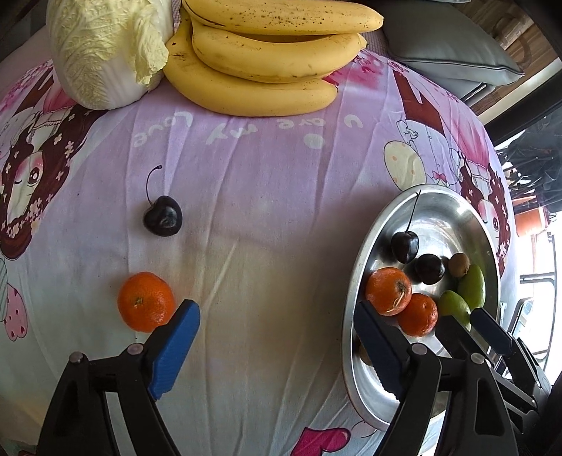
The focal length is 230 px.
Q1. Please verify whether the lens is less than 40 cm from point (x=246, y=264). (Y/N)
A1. Y.

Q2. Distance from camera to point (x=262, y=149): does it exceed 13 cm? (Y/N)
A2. Y.

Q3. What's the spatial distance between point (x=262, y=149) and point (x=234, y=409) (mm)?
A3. About 209 mm, straight-line.

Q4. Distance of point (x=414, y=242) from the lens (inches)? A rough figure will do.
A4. Close to 7 in.

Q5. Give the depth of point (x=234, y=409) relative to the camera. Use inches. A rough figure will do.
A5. That's 5 in.

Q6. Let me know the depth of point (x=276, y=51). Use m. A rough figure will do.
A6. Approximately 0.14 m.

